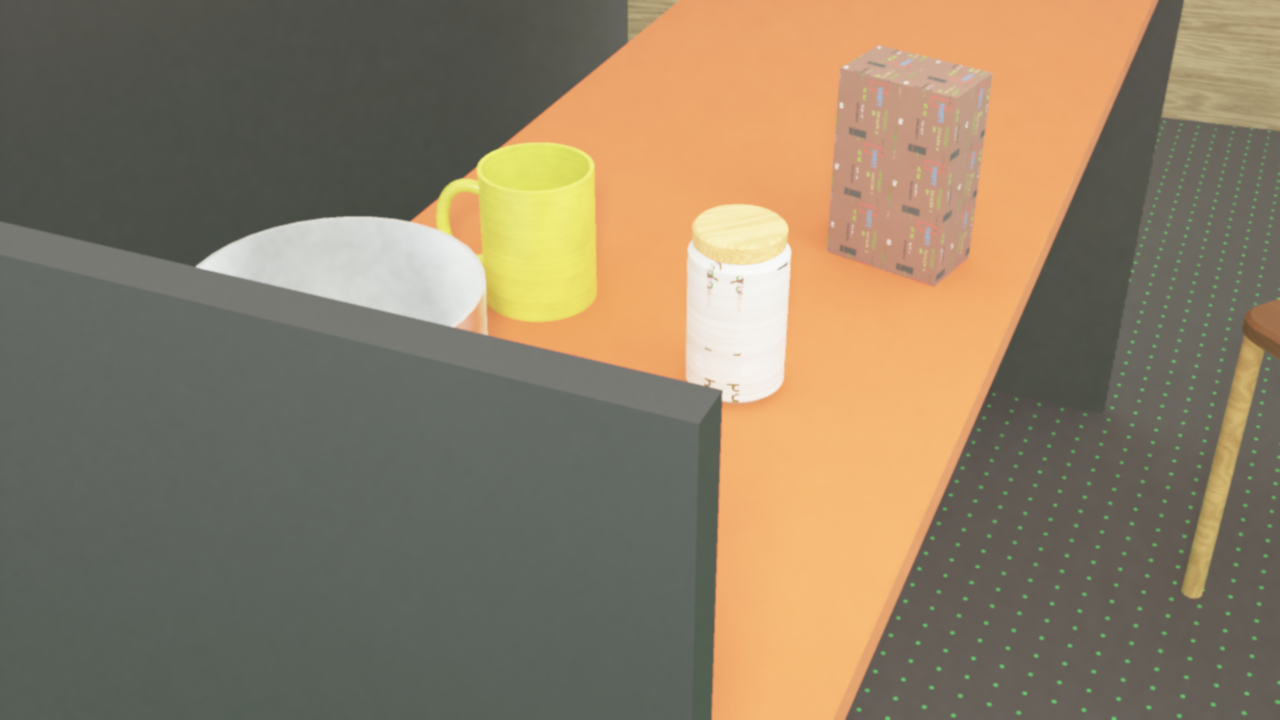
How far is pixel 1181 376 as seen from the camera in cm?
269.3

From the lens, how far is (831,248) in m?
1.281

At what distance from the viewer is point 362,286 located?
1115 millimetres

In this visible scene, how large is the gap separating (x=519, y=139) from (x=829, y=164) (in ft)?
0.981

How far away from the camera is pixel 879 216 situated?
4.061 feet

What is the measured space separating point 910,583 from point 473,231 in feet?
3.744

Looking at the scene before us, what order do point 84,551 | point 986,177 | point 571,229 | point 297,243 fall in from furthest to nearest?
point 986,177 → point 571,229 → point 297,243 → point 84,551

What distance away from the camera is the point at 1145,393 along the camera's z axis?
264.8cm

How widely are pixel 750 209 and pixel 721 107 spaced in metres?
0.499

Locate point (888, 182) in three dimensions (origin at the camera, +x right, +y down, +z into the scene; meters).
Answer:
(0.197, -0.141, 1.218)

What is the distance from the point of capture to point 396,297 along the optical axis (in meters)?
1.116

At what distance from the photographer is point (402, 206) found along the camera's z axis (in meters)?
2.036

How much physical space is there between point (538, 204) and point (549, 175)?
0.285ft

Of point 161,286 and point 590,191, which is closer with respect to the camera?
point 161,286

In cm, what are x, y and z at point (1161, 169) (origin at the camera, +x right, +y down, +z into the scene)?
(115.9, -42.3, 340.7)

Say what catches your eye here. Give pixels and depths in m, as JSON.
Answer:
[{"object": "box", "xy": [907, 162], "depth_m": 1.199}]

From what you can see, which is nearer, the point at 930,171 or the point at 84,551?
the point at 84,551

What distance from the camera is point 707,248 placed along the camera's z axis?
1.034 meters
